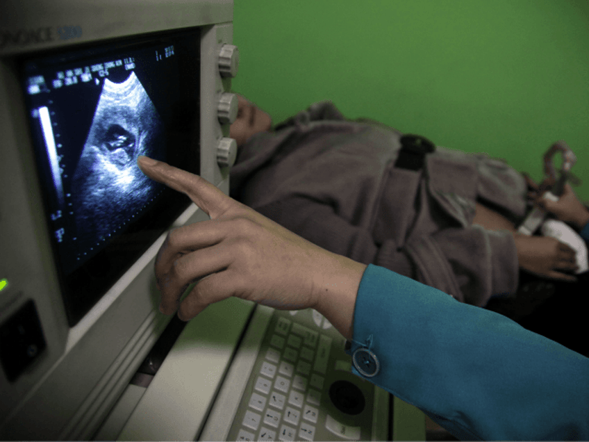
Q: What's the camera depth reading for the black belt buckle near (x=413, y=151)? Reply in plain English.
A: Maybe 28.5 inches.
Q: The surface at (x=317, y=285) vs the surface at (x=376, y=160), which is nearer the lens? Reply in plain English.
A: Closer: the surface at (x=317, y=285)
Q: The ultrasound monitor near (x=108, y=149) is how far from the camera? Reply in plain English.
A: Roughly 10.7 inches.
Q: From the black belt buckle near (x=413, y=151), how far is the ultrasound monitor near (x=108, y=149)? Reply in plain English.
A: I get 22.5 inches.
